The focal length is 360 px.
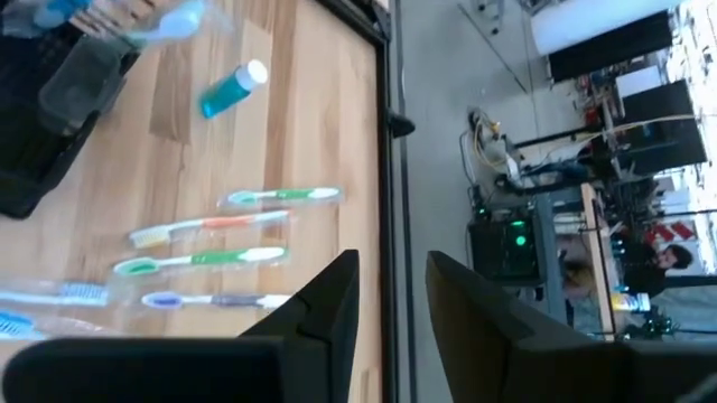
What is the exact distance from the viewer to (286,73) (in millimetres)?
488

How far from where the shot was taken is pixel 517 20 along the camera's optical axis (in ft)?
16.953

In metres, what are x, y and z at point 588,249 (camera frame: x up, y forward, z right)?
(-0.349, 2.743, 1.751)

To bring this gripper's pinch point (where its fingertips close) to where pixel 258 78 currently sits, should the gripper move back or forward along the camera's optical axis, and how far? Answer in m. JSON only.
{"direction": "forward", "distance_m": 0.227}

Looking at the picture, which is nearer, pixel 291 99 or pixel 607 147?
pixel 291 99

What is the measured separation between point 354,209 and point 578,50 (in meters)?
5.808

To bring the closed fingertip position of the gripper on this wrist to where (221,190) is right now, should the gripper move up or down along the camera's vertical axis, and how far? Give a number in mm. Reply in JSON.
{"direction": "up", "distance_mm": 32}

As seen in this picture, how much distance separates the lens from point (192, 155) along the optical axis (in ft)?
1.212

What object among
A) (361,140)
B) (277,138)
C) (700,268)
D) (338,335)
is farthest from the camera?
(700,268)

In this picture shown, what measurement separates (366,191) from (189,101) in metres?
0.293

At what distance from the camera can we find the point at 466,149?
3212mm

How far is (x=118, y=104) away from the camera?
0.324m

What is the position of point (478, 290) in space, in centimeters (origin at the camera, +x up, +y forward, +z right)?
(-1.9, 7.8, 2.6)

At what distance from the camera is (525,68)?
5145 millimetres

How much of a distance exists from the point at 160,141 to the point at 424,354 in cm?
222.5

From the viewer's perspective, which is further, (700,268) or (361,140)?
(700,268)

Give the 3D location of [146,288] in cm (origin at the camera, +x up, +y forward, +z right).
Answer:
(-7.5, 31.7, -18.5)

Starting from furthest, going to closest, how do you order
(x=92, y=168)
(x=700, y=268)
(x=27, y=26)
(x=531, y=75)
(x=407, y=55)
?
(x=531, y=75)
(x=700, y=268)
(x=407, y=55)
(x=92, y=168)
(x=27, y=26)

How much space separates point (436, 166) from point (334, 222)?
2342mm

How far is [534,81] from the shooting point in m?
5.227

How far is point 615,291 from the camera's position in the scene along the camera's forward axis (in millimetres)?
2568

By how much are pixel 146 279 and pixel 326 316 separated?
1.028 ft

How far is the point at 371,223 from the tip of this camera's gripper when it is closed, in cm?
47.2

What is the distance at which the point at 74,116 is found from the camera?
0.724 ft

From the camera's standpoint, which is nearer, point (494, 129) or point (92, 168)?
point (92, 168)

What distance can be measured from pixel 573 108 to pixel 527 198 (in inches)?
131.35

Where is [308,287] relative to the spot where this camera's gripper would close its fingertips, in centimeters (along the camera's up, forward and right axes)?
(0.0, -3.0, -2.1)
